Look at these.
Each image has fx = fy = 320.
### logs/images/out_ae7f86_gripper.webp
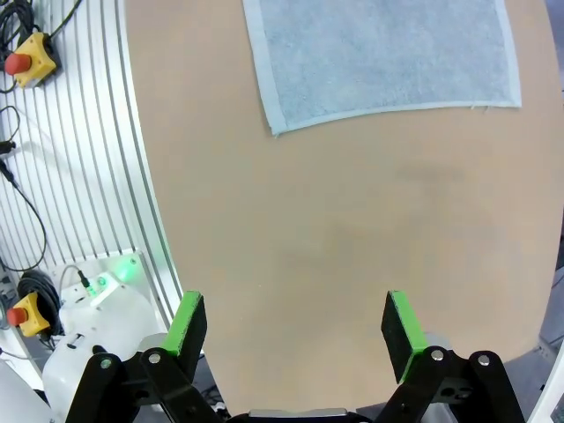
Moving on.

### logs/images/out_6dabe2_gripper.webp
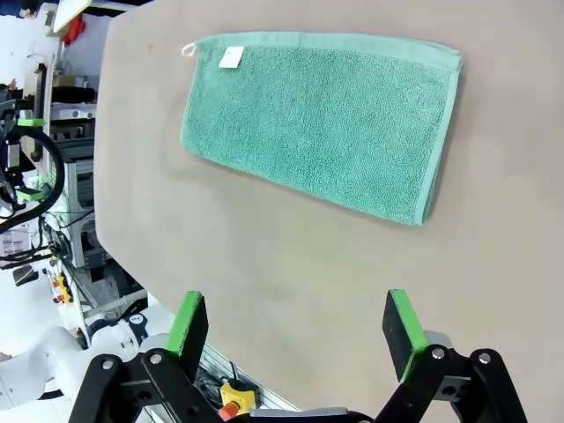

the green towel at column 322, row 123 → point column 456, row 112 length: 0.135 m
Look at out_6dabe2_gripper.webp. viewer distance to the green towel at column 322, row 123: 0.318 m
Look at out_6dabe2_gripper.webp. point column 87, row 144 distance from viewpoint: 1.456 m
